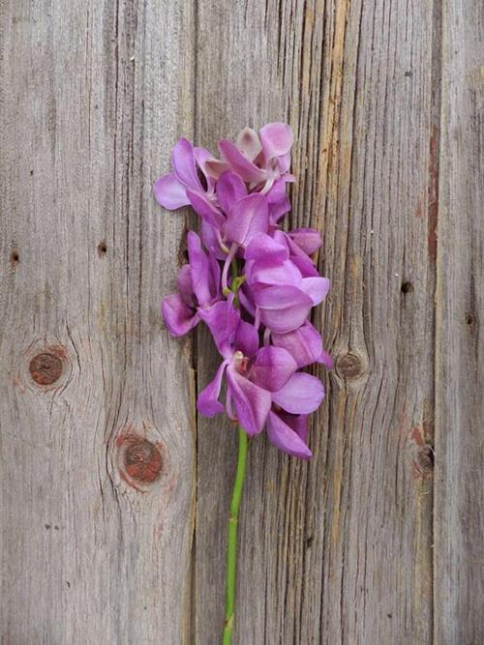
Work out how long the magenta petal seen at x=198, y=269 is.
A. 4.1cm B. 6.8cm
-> A.
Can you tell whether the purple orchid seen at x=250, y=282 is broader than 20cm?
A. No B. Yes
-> A.
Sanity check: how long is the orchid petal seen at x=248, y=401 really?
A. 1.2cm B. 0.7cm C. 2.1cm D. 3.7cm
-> D.
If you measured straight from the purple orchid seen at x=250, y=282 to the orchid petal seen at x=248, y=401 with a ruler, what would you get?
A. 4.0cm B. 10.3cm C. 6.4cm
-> C.
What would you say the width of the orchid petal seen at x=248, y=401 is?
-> 1.9cm
